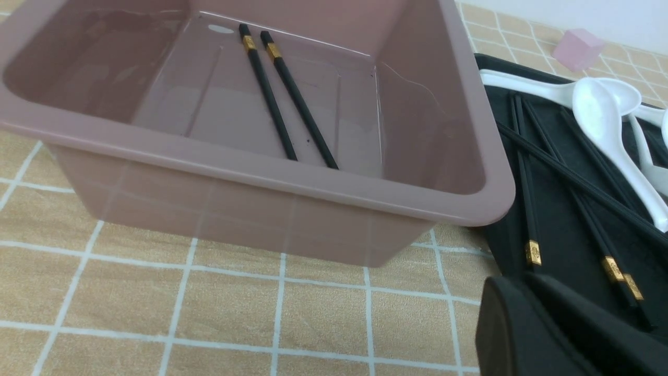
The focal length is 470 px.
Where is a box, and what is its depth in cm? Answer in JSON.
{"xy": [292, 183], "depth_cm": 17.6}
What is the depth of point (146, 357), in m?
0.204
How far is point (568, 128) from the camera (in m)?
0.431
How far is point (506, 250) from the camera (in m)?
0.305
